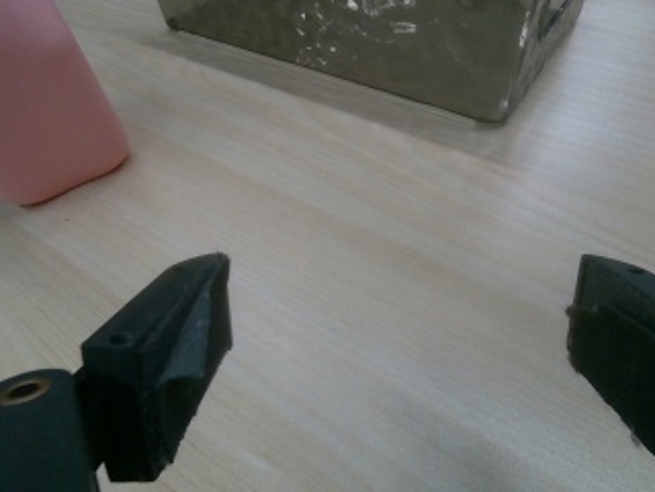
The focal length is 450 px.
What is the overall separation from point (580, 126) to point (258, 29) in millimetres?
195

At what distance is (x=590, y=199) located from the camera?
194mm

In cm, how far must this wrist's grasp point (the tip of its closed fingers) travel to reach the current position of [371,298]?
6.5

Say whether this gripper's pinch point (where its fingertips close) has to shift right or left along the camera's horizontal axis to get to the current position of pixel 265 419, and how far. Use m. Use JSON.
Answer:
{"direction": "left", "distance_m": 0.037}

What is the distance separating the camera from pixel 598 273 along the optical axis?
8.3 centimetres

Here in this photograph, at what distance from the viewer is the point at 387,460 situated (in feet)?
0.45

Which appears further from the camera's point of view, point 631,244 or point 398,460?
point 631,244

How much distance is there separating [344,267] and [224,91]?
0.15 metres

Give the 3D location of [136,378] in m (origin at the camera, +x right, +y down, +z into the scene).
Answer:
(-0.027, 0.019, 0.065)

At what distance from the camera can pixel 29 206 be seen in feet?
0.75

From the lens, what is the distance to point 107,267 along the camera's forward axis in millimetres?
199

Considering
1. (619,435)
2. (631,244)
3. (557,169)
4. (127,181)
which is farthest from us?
(127,181)

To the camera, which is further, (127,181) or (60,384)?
(127,181)

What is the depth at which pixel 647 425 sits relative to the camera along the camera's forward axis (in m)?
0.07

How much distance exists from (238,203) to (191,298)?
5.41 inches

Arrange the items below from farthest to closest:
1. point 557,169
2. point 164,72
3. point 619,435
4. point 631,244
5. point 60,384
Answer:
1. point 164,72
2. point 557,169
3. point 631,244
4. point 619,435
5. point 60,384

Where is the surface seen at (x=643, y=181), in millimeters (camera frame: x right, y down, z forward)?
(148, -30, 197)

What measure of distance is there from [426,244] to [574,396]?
0.08 m

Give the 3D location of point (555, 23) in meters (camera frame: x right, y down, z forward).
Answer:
(0.123, -0.119, 0.229)

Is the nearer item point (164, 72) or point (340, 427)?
point (340, 427)

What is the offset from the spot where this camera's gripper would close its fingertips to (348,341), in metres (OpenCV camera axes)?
(-0.008, 0.029, 0.053)

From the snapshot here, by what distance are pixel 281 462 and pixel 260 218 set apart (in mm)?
105

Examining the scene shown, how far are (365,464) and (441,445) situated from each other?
0.03 m

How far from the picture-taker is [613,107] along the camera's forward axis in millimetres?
232

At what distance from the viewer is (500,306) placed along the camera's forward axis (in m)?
0.17

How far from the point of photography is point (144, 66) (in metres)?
0.30

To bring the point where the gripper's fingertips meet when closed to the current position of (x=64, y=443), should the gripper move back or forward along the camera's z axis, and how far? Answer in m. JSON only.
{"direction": "back", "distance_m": 0.058}
